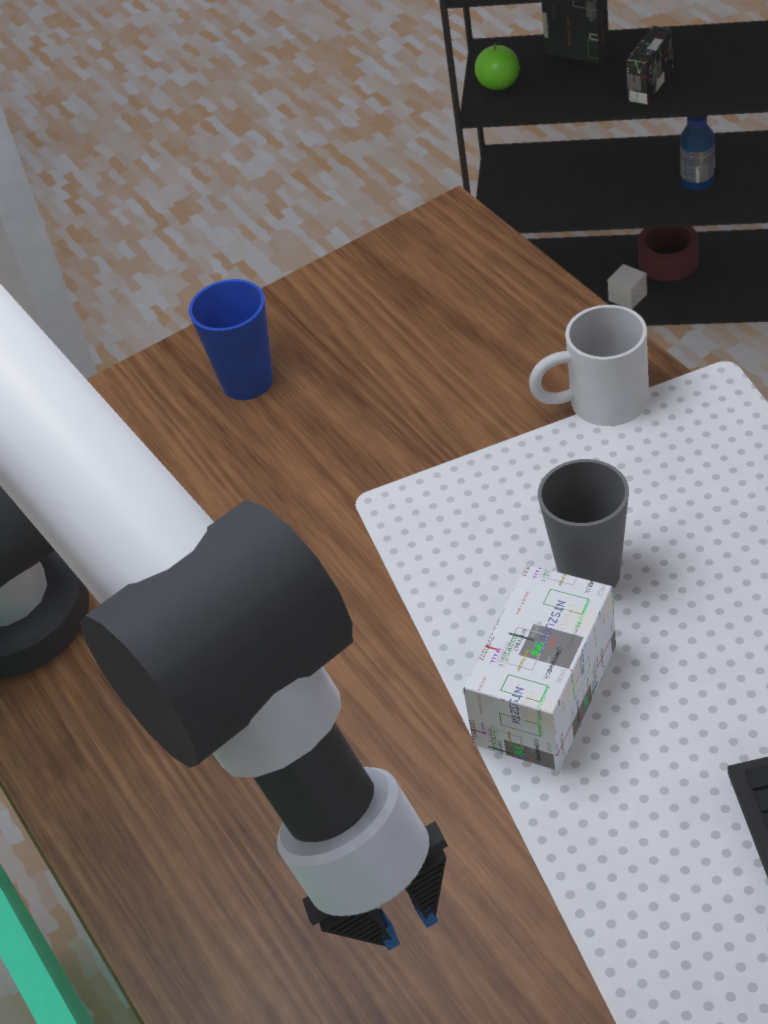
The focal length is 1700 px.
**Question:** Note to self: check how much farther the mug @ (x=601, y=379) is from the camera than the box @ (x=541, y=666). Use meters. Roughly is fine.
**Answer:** Depth difference is 0.2 metres.

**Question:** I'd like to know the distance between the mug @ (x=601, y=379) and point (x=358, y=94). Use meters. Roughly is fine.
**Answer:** Approximately 2.0 metres.

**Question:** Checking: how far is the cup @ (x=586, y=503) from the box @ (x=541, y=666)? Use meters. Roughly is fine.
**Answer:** Estimated: 0.2 metres.

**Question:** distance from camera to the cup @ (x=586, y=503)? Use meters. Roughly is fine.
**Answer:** The cup @ (x=586, y=503) sits about 1.3 metres away.

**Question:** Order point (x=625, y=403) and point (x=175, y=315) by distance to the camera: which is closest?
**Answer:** The nearer one is point (x=625, y=403).

